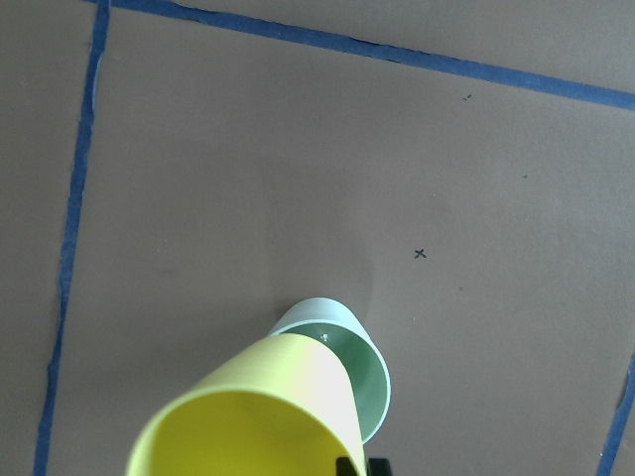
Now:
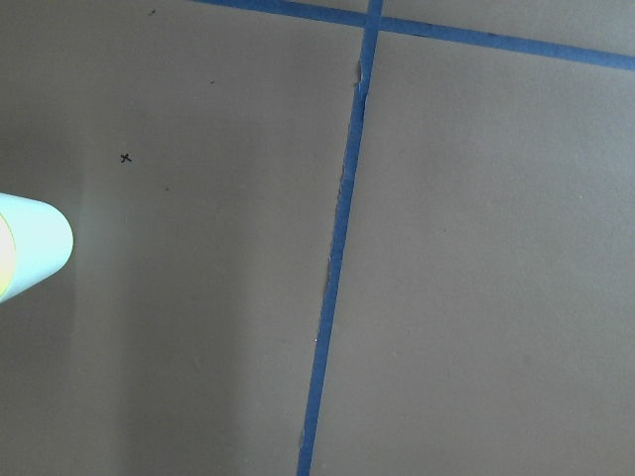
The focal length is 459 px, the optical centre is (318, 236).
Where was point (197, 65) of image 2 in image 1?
[511, 158]
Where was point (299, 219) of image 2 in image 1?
[601, 328]
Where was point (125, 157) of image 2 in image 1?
[420, 252]
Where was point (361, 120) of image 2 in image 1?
out of view
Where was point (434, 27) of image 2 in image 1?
out of view
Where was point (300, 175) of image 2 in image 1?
[608, 281]
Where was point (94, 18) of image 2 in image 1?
[402, 100]
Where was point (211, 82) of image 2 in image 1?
[524, 177]
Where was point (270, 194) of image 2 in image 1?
[573, 300]
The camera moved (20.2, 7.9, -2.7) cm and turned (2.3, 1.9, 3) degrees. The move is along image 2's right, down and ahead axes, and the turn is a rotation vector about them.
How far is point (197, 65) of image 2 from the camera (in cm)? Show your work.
In image 1: (511, 158)
Lens distortion: small
Without the rotation = (511, 158) rotated by (-2.3, -1.9, -3) degrees = (488, 168)
Shift in x = 488 - 197 = 291 px
Pixels from centre = 488 - 318 = 170 px
Depth = (focal length * move right - pixels from centre * move ahead) / shift = (459 * 20.2 - 170 * (-2.7)) / 291 = (9271.8 - (-459)) / 291 = 9730.8 / 291 = 33.4 cm
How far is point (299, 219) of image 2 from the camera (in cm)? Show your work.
In image 1: (601, 328)
Lens distortion: small
Without the rotation = (601, 328) rotated by (-2.3, -1.9, -3) degrees = (587, 331)
Shift in x = 587 - 299 = 288 px
Pixels from centre = 587 - 318 = 269 px
Depth = (focal length * move right - pixels from centre * move ahead) / shift = (459 * 20.2 - 269 * (-2.7)) / 288 = (9271.8 - (-726.3)) / 288 = 9998.1 / 288 = 34.7 cm
